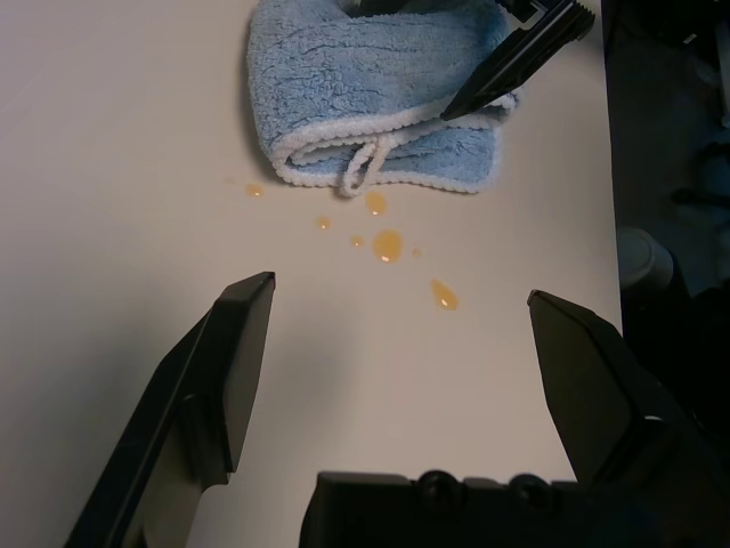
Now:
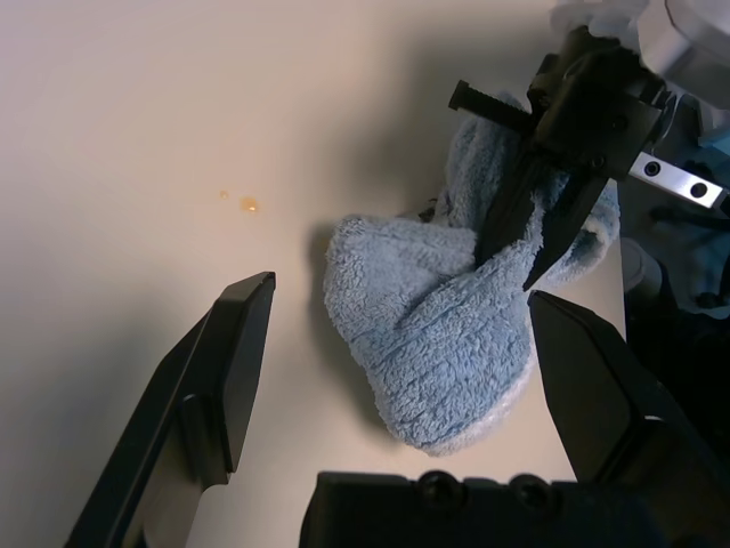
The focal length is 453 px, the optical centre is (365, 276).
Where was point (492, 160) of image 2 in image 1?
moved
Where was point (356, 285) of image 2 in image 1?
moved
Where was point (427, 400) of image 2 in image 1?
moved
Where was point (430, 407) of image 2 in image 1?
moved
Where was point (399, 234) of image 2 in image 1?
moved
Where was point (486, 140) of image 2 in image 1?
moved
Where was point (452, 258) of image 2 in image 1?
moved
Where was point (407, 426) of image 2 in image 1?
moved
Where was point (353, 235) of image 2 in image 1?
moved
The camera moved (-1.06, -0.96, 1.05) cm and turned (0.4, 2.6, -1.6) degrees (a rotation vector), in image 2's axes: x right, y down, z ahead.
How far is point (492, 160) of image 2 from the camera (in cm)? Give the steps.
In image 1: it moved, so can't triangulate
Estimated depth: about 23.0 cm
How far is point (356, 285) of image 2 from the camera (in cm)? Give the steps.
In image 1: it moved, so can't triangulate
Estimated depth: about 21.4 cm
